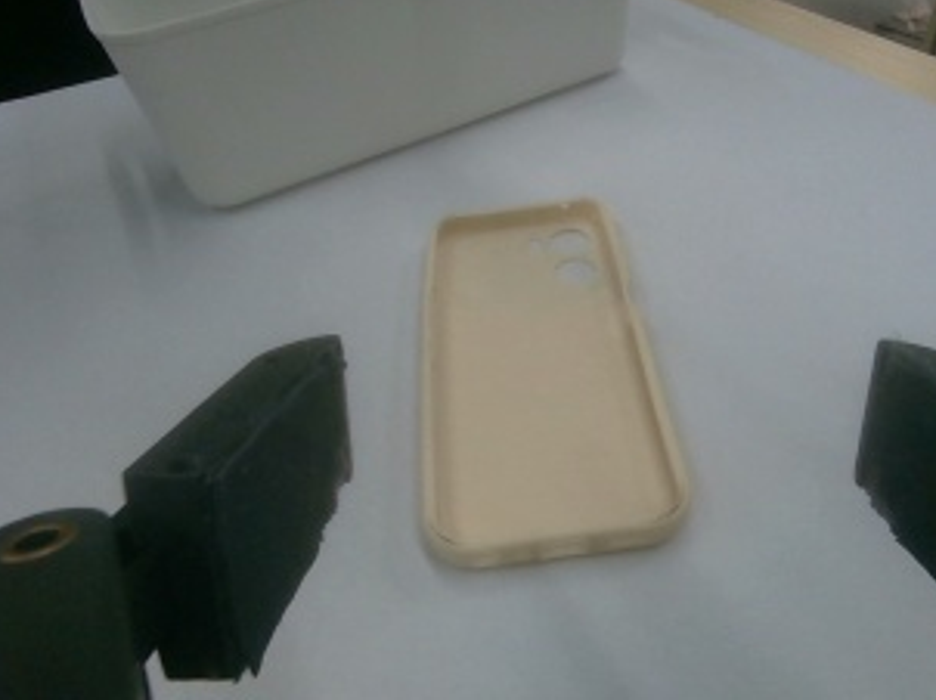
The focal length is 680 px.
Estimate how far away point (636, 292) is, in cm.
27.9
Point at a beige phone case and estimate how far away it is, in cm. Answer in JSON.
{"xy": [553, 466], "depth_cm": 22.2}
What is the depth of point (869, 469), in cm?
9.6
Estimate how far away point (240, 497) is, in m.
0.067
